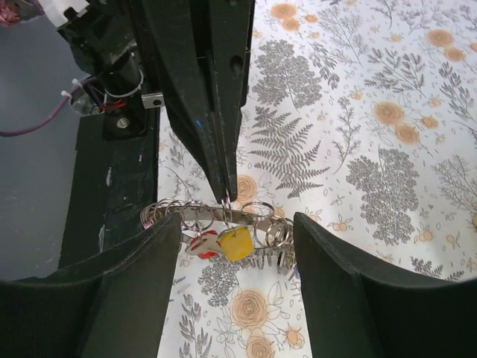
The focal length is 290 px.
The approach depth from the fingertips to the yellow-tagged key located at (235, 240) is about 1.8cm.
